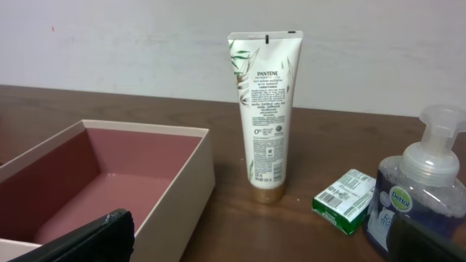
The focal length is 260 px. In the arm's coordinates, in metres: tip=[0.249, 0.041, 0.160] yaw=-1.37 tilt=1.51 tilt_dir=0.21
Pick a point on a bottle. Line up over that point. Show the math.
Bottle: pixel (420, 191)
Spot straight below the gripper: below the image
Offset right in the image: about 0.130 m
Offset up in the image: about 0.104 m
Image right, in the arm's axes = (cos(yaw), sin(yaw)) = (cos(-1.37), sin(-1.37)) = (0.199, -0.980)
Image up, in the arm's axes = (-sin(yaw), cos(yaw)) = (0.980, 0.199)
Move = offset right * image right + offset up * image up = 0.130 * (0.199, -0.980) + 0.104 * (0.980, 0.199) = (0.128, -0.107) m
Target = tip + move = (0.249, 0.041) + (0.128, -0.107) = (0.377, -0.066) m
Length of the move = sqrt(0.128^2 + (-0.107)^2) = 0.167 m
Lined up to begin with (within 0.02 m)? 0.167 >= 0.02, so no
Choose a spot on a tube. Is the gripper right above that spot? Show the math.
Tube: pixel (264, 50)
Spot straight below the gripper: below the image
Offset right in the image: about 0.007 m
Offset up in the image: about 0.210 m
Image right, in the arm's axes = (cos(yaw), sin(yaw)) = (cos(-1.37), sin(-1.37)) = (0.199, -0.980)
Image up, in the arm's axes = (-sin(yaw), cos(yaw)) = (0.980, 0.199)
Move = offset right * image right + offset up * image up = 0.007 * (0.199, -0.980) + 0.210 * (0.980, 0.199) = (0.207, 0.035) m
Target = tip + move = (0.249, 0.041) + (0.207, 0.035) = (0.456, 0.076) m
Length of the move = sqrt(0.207^2 + 0.035^2) = 0.210 m
Lined up (within 0.02 m)? 0.210 >= 0.02, so no
